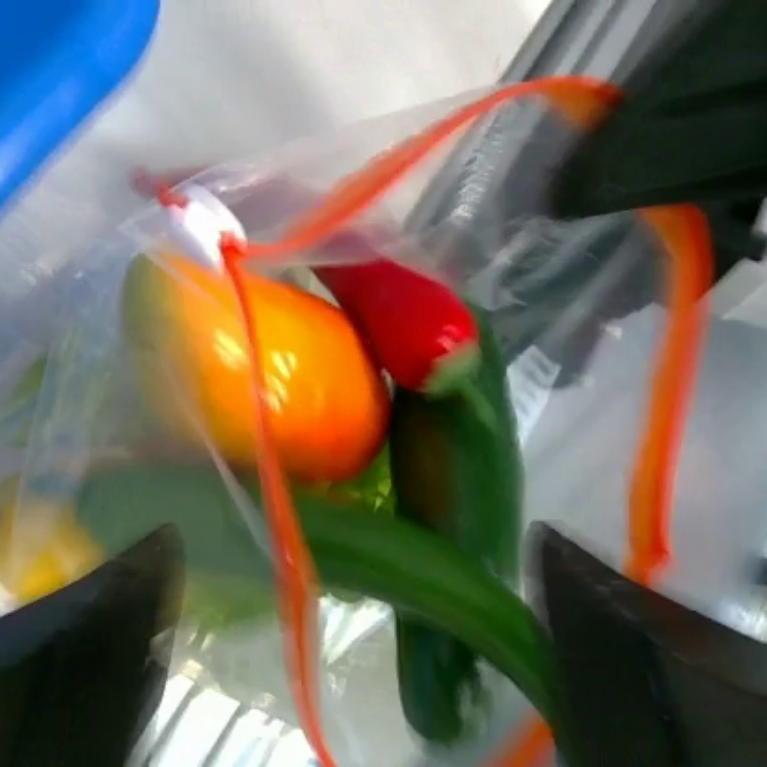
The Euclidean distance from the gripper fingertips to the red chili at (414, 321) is 7.5cm.
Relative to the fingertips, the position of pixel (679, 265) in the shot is higher.
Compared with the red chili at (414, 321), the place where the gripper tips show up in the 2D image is lower.
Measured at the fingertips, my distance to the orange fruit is 6.8cm.
